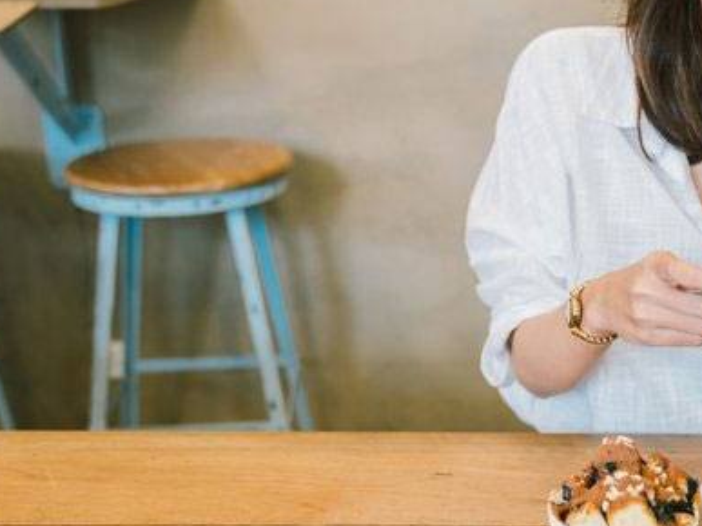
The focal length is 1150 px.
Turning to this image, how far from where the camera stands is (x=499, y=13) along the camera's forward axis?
9.02ft

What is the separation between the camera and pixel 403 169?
289 centimetres

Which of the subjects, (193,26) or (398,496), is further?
(193,26)

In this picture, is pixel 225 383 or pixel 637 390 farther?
pixel 225 383

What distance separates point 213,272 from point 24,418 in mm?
655

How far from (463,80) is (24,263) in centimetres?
121

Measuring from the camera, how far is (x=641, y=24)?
4.59 feet

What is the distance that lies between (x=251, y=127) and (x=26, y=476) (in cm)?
178

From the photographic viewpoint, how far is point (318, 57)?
2.82m

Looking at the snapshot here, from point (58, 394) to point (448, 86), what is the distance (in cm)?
131

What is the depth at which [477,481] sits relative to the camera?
3.71 feet

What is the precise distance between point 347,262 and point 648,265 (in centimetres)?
190

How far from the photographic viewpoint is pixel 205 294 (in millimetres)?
3013

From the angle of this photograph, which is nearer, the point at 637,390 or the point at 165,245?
the point at 637,390

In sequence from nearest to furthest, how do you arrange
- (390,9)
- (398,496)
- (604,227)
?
(398,496) < (604,227) < (390,9)

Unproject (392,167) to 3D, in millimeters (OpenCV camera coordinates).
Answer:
(106, -241, 2894)

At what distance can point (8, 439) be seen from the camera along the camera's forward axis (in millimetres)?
1263

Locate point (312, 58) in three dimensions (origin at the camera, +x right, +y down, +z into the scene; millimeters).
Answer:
(-92, -502, 2821)

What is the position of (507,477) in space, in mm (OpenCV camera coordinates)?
(155, 213, 1137)

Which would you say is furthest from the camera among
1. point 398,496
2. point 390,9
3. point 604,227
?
point 390,9

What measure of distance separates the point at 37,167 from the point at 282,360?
791mm

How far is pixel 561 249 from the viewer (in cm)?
144

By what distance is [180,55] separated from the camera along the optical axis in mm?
2833
